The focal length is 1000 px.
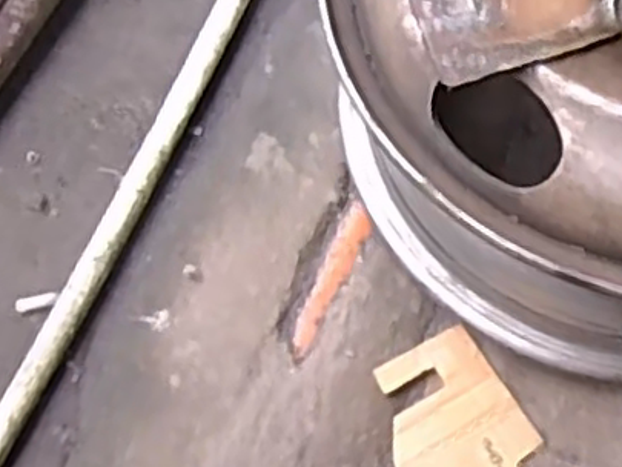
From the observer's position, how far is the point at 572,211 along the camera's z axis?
501 mm

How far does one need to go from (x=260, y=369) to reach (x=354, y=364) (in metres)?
0.062

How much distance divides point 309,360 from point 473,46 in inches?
10.43

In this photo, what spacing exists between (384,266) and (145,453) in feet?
0.653

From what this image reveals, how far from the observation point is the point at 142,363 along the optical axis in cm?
70.1

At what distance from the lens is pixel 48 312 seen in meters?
0.730

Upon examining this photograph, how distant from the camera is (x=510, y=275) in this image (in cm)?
62.1

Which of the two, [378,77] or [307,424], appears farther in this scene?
[307,424]

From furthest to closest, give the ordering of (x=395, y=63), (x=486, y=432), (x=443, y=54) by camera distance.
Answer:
(x=486, y=432) → (x=395, y=63) → (x=443, y=54)

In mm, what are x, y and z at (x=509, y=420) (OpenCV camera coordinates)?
(131, 122, 654)

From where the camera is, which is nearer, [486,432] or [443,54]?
[443,54]

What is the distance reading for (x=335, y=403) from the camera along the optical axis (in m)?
0.668

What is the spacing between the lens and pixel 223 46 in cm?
77.9

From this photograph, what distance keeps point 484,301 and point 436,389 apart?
0.240 ft

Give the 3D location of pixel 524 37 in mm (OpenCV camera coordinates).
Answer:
(111, -102, 505)

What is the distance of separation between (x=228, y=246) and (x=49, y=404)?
158mm

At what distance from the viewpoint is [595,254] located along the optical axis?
503 mm

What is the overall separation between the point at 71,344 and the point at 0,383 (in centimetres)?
5.4

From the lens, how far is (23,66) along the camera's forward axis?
0.803 metres

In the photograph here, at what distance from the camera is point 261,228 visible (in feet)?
2.324

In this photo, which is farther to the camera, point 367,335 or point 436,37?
point 367,335

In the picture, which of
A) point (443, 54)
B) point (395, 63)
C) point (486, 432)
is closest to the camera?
point (443, 54)

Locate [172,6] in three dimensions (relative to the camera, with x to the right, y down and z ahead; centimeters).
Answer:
(-11.0, -18.2, 80.2)
